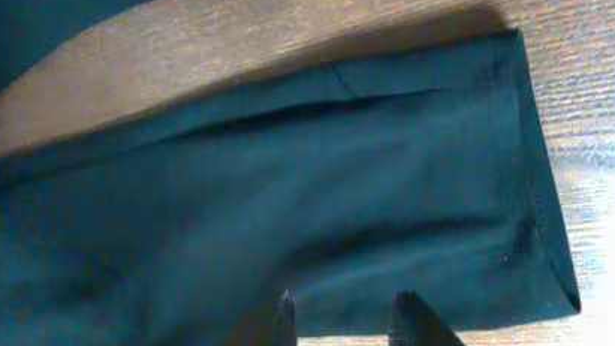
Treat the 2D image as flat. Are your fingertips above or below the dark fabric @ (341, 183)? below
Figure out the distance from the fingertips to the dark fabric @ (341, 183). 123 mm
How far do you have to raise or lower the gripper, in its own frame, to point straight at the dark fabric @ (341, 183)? 37 mm down
